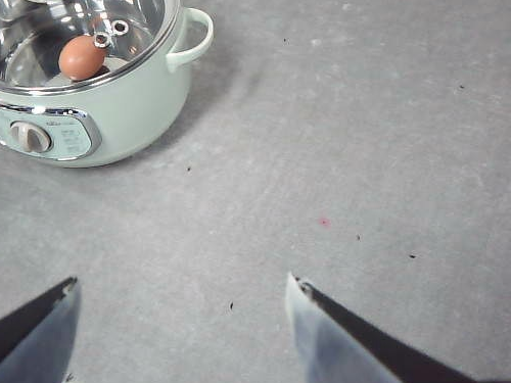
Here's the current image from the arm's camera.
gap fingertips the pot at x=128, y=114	34.2 centimetres.
